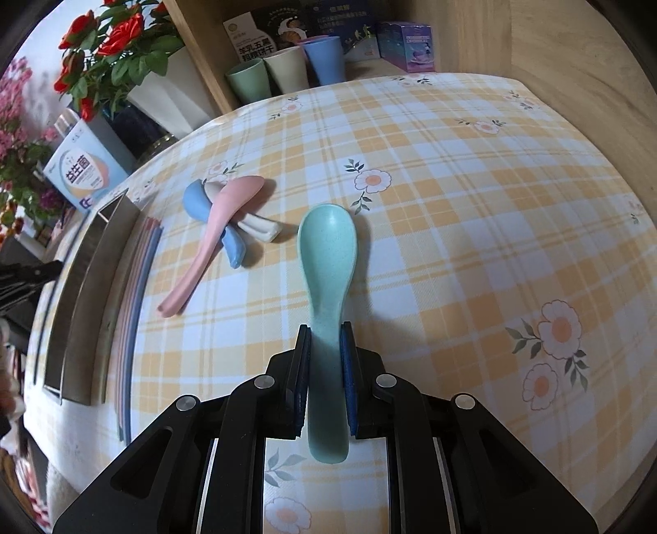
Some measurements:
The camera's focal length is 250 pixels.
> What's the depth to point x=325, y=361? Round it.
4 in.
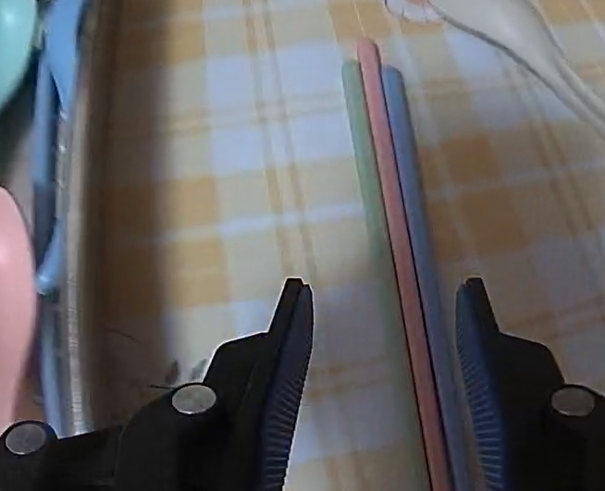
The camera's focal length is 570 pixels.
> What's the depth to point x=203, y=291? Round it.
7 in.
